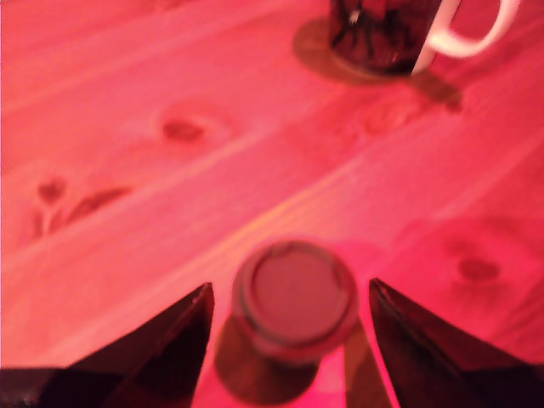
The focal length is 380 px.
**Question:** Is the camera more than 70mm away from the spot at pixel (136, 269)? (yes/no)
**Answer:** Yes.

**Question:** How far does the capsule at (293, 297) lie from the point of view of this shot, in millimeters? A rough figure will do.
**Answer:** 103mm.

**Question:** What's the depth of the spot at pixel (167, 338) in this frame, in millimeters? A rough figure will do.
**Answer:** 90mm.

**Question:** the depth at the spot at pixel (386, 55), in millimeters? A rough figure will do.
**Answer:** 217mm.

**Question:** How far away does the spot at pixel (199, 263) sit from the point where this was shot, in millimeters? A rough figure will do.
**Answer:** 156mm.

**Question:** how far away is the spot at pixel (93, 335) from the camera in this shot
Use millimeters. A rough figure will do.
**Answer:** 138mm.

